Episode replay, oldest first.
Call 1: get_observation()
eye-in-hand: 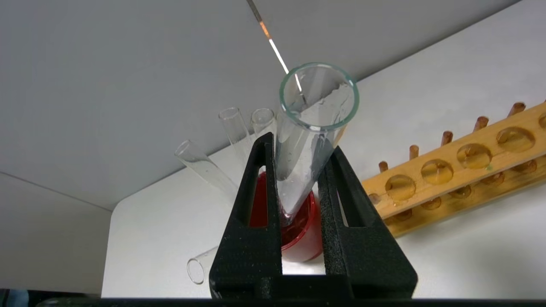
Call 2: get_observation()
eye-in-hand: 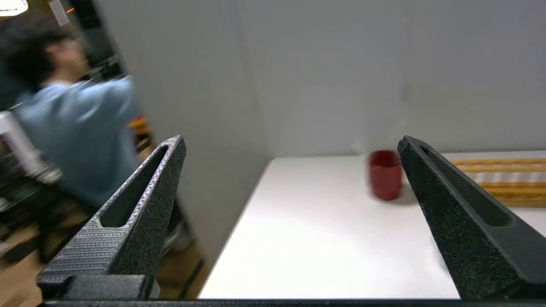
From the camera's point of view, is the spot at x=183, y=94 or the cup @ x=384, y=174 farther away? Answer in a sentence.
The more distant is the spot at x=183, y=94.

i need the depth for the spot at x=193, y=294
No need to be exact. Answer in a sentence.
The spot at x=193, y=294 sits about 140 cm away.

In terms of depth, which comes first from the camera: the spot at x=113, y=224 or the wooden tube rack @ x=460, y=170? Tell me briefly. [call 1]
the wooden tube rack @ x=460, y=170

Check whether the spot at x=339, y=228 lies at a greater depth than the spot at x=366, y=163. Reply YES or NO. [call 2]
NO

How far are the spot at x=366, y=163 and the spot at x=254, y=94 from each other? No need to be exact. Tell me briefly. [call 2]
Close to 37 cm.

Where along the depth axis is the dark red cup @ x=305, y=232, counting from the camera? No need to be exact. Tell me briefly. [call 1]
About 24 cm from the camera.

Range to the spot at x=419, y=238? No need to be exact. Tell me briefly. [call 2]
49 cm or so.

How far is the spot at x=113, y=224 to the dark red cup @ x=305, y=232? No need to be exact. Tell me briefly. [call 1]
Around 40 cm, point to point.

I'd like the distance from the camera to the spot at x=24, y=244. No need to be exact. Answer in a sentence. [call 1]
It's about 54 cm away.

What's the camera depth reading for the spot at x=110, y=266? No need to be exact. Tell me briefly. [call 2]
Depth: 6 cm.

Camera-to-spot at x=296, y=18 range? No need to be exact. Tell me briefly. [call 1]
Estimated at 32 cm.

